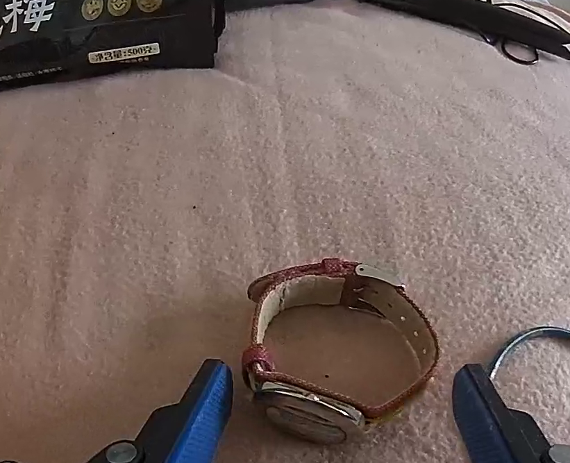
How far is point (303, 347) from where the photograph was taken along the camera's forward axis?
0.450 ft

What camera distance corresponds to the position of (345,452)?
11.5cm

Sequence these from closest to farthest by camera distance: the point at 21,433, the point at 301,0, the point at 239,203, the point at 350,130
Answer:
the point at 21,433 < the point at 239,203 < the point at 350,130 < the point at 301,0

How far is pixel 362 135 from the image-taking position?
8.35 inches

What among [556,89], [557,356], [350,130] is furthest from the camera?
[556,89]

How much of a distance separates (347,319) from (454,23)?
31.7cm

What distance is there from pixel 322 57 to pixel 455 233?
158mm

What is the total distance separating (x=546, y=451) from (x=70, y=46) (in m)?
0.300

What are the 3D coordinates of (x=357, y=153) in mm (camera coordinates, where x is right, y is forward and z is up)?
(35, 202, 38)

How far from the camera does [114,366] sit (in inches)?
5.11

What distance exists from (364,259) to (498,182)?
9.0cm

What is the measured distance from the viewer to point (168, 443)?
0.250 feet

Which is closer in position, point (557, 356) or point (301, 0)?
point (557, 356)

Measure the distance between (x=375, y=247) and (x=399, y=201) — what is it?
0.030 meters

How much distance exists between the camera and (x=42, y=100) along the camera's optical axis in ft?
0.767

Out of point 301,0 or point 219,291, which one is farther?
point 301,0

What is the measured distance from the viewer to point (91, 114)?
221 mm

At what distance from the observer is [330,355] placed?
0.135 meters

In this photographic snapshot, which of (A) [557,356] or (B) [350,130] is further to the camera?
(B) [350,130]

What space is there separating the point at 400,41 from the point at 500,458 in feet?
0.979

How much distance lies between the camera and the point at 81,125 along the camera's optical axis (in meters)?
0.215

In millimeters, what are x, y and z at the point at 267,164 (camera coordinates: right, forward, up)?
(-8, 194, 30)

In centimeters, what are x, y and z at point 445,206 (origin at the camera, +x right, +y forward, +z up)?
(7.1, 18.1, 1.2)
